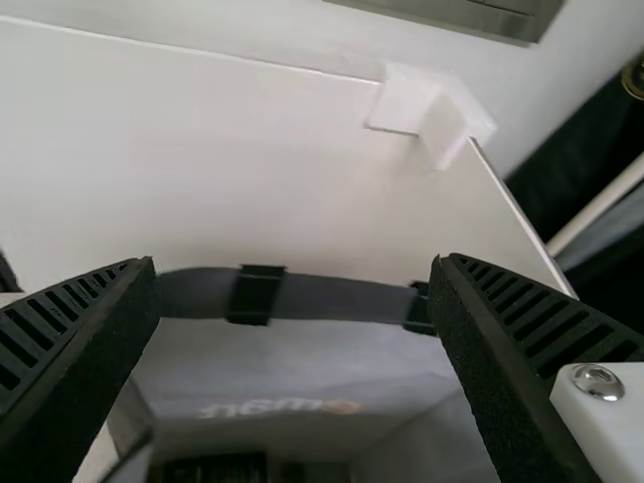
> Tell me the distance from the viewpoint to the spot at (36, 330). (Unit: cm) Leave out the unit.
7.9
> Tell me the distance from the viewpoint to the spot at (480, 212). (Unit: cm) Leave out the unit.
36.6
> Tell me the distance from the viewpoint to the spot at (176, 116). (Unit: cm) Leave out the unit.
40.2
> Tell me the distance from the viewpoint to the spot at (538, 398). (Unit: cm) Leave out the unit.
6.3
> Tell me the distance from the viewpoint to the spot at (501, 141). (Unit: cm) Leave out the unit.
72.8
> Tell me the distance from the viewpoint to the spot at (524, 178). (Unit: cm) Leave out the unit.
76.7
